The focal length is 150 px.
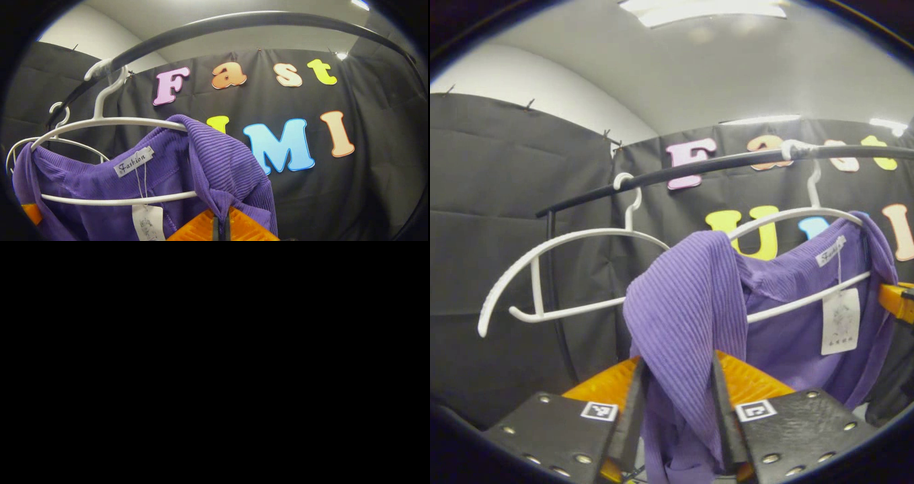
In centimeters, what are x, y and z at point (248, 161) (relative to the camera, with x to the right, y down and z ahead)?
(3.6, 4.8, 14.5)

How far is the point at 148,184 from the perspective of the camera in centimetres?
13.8

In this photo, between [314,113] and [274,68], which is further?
[274,68]

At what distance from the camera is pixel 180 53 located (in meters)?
2.683

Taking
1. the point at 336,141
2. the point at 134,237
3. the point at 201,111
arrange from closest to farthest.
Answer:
the point at 134,237, the point at 336,141, the point at 201,111

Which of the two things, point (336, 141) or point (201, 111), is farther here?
point (201, 111)

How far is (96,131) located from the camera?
2.509 ft

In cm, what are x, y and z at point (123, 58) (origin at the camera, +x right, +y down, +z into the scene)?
(-9.5, -7.7, 12.3)

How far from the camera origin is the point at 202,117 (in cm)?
85.5

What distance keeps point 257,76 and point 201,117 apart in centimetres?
46.7

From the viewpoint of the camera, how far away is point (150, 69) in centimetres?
111.9

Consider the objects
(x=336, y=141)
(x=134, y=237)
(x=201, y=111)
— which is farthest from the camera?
(x=201, y=111)

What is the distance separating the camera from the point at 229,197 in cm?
11.7

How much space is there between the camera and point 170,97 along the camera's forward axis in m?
0.956

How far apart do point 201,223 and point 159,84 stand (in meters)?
1.079

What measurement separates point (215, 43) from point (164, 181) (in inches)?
114.15

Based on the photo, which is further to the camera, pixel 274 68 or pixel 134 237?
pixel 274 68

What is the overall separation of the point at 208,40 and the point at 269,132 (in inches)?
96.71

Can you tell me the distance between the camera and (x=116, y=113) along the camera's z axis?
36.92 inches

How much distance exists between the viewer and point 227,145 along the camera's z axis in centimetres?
14.4

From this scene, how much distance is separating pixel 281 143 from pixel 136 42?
2.803 meters

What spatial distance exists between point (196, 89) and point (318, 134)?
2.599 ft

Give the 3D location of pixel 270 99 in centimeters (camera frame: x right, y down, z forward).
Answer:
(31.9, -14.5, 79.6)
